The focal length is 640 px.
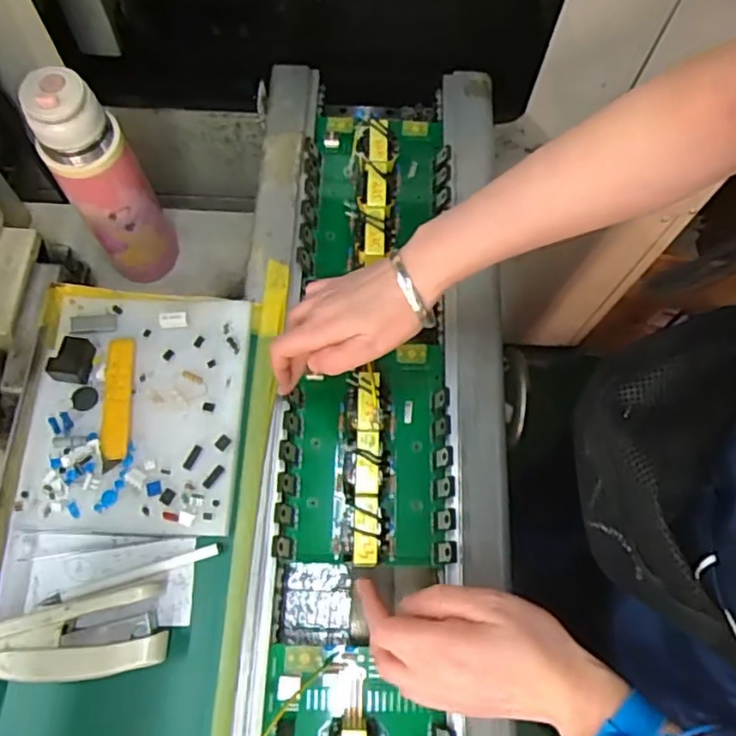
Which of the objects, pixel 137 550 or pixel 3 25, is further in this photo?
pixel 3 25

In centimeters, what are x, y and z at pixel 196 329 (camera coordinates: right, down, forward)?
(-14.0, -3.1, 51.8)

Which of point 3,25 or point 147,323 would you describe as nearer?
point 147,323

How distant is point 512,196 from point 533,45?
682mm

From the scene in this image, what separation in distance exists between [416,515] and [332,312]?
17.3 centimetres

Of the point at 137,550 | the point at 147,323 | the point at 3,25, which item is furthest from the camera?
the point at 3,25

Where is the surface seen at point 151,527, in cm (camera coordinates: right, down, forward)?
(-15.8, 11.6, 46.6)

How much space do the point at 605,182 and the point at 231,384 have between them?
303mm

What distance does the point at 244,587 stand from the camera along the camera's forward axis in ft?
1.521

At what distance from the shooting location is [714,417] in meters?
0.393

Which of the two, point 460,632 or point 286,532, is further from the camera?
point 286,532

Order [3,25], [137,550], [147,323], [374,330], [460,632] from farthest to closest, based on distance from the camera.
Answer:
[3,25] → [147,323] → [137,550] → [374,330] → [460,632]

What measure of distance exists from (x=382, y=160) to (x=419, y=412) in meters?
0.221

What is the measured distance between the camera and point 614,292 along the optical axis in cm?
108.9

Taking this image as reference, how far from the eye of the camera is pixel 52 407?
49.0 centimetres

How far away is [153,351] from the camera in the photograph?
0.512m

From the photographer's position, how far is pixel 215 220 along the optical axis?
689 millimetres

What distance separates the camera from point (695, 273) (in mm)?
1028

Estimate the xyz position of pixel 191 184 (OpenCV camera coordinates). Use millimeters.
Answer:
(-226, -235, 810)

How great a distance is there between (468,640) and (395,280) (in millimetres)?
218

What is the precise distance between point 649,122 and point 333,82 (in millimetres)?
715

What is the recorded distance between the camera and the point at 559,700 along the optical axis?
0.338 metres

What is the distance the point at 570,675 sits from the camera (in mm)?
338
